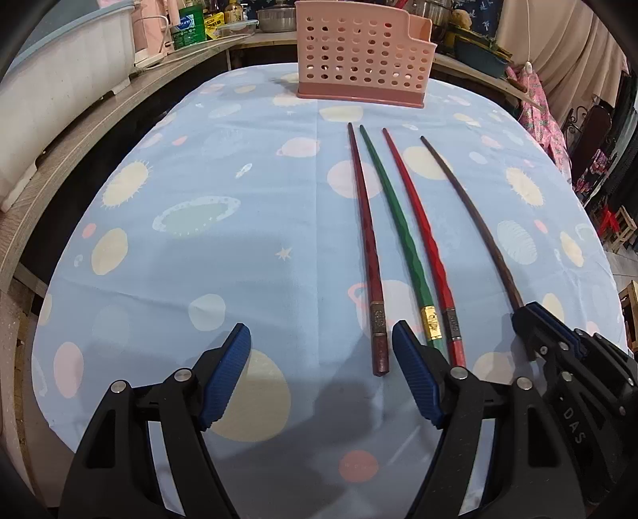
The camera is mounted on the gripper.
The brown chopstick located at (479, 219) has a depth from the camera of 17.2 centimeters.
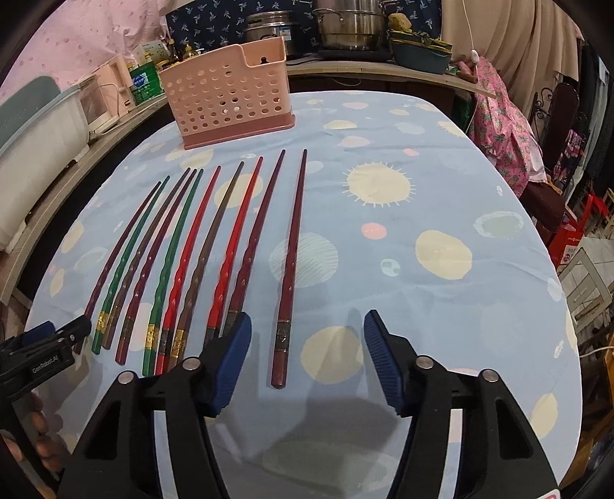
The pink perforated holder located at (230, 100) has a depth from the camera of 26.6 centimeters.
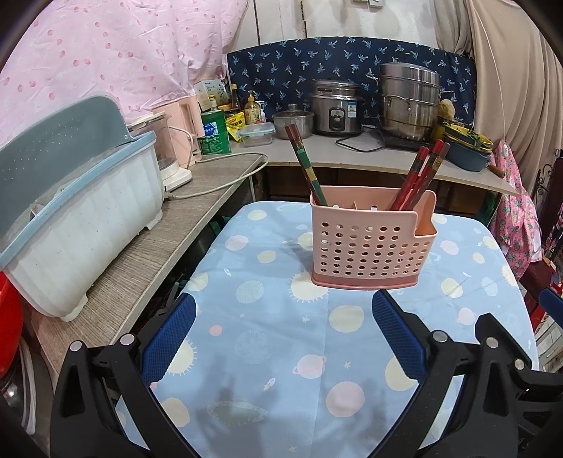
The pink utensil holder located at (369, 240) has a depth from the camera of 26.4 centimeters.
